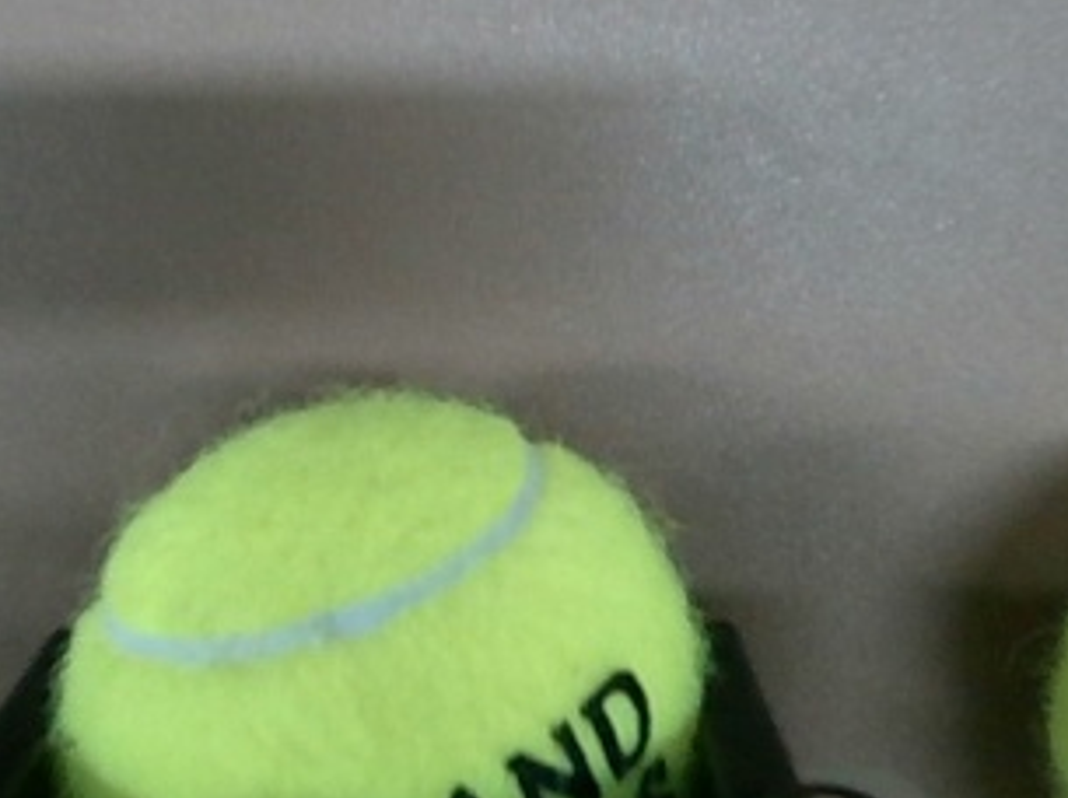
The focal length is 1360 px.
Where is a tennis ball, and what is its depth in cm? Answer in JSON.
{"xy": [379, 691], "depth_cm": 11.6}
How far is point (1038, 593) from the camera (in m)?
0.170
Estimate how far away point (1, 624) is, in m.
0.169
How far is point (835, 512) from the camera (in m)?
0.169
